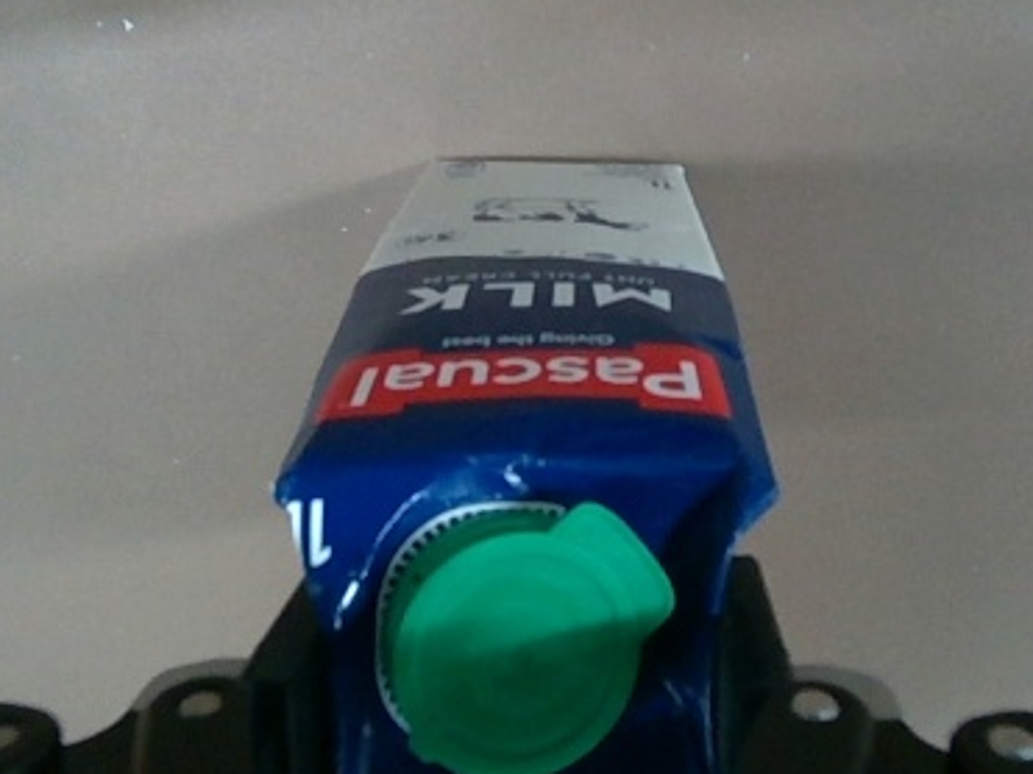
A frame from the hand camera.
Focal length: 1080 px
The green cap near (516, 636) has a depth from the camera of 12.1 centimetres.
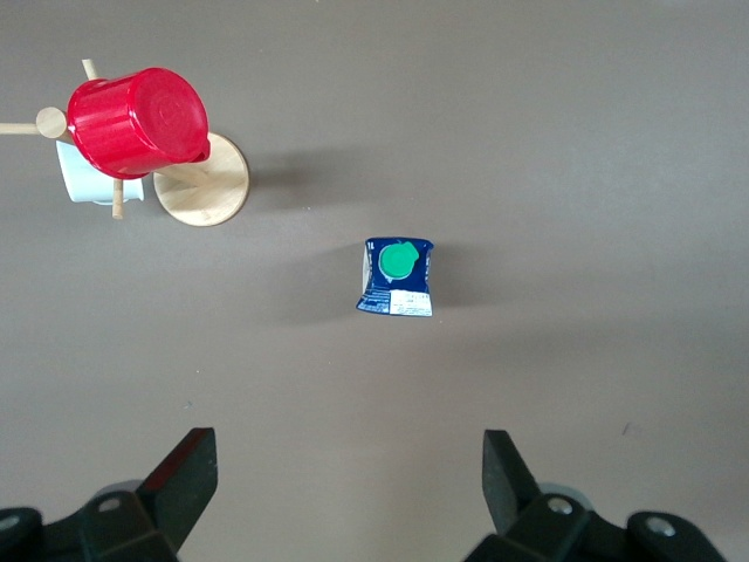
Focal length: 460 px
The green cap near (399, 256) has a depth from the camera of 41.3 centimetres.
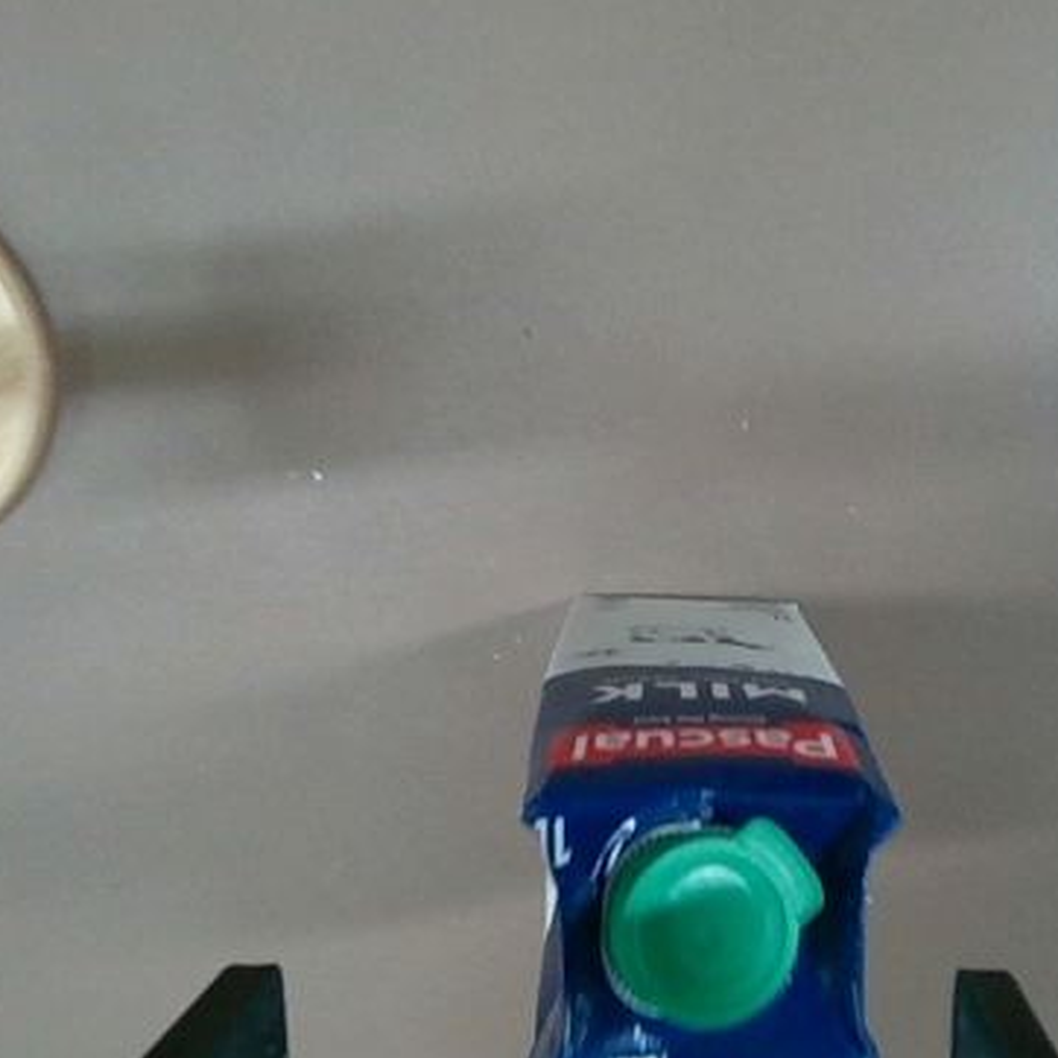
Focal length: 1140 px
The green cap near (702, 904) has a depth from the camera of 17.3 centimetres.
